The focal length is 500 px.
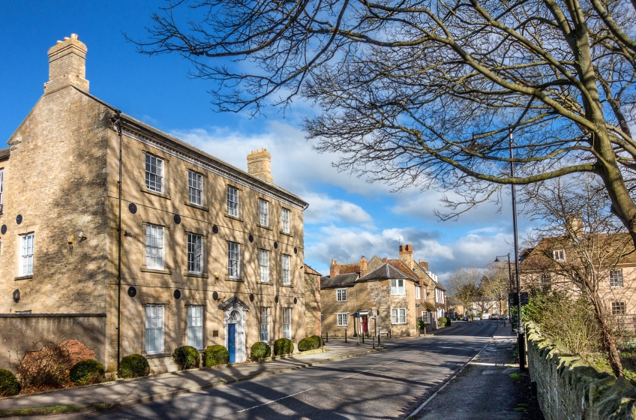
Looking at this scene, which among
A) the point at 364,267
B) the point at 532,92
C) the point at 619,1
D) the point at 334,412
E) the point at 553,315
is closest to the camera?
the point at 532,92

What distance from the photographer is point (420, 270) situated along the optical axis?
7612cm

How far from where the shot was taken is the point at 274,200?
107 ft

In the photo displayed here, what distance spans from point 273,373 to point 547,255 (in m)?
12.3

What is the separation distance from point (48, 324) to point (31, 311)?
4.67 metres

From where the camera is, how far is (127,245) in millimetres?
20406

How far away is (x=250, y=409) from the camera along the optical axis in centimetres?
1307

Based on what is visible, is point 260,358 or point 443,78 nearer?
point 443,78

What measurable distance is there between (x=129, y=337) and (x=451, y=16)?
1718cm

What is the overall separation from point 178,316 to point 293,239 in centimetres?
1320

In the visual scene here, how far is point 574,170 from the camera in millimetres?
7496

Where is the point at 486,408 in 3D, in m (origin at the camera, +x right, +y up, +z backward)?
(4.14, -4.88, -12.40)

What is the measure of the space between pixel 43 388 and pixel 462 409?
13.1 metres

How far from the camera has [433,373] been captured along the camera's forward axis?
787 inches

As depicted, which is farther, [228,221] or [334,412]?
[228,221]

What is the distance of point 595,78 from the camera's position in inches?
290

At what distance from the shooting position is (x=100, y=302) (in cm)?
1908

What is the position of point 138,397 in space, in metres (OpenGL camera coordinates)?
(-5.38, -5.63, -15.10)

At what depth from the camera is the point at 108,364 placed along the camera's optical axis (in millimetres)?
18625

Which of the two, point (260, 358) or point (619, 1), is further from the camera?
point (260, 358)

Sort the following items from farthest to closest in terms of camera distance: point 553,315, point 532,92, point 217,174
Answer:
point 217,174
point 553,315
point 532,92

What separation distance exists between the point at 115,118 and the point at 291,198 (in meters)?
16.0

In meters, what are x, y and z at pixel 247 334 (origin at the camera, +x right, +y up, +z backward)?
(-3.93, -6.88, -27.94)
